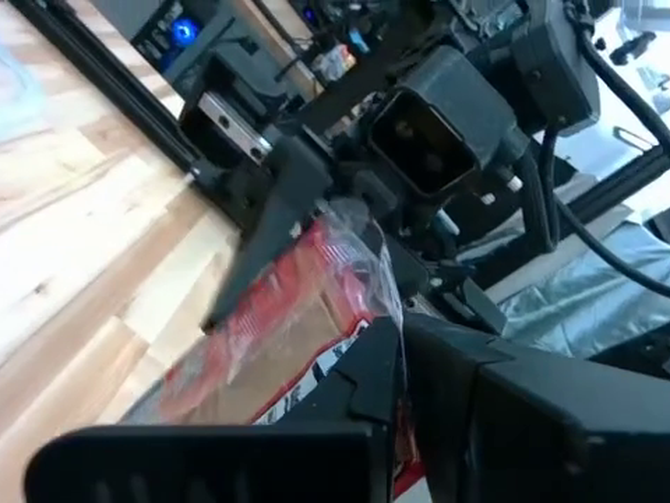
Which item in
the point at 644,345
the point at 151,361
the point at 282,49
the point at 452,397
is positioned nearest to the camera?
the point at 452,397

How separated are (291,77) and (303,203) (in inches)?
73.71

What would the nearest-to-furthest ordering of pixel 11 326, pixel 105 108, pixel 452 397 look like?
pixel 452 397
pixel 11 326
pixel 105 108

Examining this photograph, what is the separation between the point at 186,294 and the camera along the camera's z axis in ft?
1.778

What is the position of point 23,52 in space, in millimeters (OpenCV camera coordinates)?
(-363, -232, 539)

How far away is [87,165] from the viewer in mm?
525

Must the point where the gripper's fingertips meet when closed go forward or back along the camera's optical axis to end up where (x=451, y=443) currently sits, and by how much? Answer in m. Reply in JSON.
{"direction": "back", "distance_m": 0.046}

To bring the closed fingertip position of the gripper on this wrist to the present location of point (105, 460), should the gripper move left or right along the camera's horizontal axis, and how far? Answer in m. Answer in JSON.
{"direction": "left", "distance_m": 0.033}

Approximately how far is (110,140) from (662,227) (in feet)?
14.775

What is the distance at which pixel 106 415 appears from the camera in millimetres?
378

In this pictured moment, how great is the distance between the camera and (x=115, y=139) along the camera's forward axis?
0.592 metres

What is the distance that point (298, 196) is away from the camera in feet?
0.725

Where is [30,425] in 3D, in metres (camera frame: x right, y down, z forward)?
(-0.217, 0.124, 0.327)

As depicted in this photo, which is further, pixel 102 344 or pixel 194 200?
pixel 194 200

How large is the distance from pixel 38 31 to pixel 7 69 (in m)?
0.115

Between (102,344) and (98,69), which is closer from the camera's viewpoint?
(102,344)

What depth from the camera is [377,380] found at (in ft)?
0.222

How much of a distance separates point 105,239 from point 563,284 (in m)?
3.239

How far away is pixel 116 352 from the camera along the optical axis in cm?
42.0

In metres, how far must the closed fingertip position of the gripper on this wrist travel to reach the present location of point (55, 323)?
0.376

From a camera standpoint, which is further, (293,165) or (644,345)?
(644,345)

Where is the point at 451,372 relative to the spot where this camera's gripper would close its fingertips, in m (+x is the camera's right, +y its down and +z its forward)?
(0.003, -0.002, -0.041)

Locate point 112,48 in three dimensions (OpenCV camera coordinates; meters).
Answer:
(-0.327, -0.299, 0.677)

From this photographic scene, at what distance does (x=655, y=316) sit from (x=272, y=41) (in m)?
2.471

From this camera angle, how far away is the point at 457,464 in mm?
65

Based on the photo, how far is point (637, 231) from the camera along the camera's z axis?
290.3 centimetres

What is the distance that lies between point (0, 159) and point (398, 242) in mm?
404
